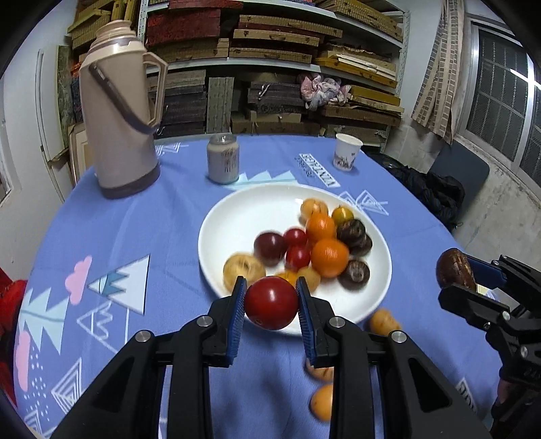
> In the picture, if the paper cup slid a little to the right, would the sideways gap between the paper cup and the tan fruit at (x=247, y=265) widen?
Yes
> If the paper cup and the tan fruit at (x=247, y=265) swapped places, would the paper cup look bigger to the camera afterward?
Yes
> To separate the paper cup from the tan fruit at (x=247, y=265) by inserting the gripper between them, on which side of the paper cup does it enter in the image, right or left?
Left
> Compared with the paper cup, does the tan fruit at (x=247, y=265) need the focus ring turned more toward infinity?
No
